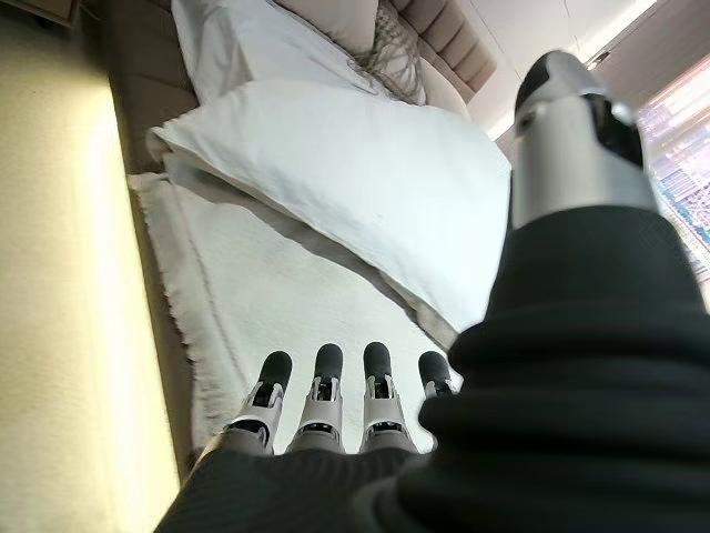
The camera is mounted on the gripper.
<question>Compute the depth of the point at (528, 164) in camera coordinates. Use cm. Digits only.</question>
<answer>6.6</answer>
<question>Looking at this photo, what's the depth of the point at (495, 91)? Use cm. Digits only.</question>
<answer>259.6</answer>
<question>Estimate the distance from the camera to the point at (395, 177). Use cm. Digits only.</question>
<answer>60.3</answer>
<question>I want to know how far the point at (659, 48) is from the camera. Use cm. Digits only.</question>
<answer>231.1</answer>
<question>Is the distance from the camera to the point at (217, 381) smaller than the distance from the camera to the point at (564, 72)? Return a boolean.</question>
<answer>False</answer>
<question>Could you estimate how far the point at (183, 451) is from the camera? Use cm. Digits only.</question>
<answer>43.0</answer>
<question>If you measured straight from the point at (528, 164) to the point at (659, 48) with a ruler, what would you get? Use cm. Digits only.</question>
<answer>339.3</answer>
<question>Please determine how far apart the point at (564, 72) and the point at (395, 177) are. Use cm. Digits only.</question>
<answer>55.3</answer>
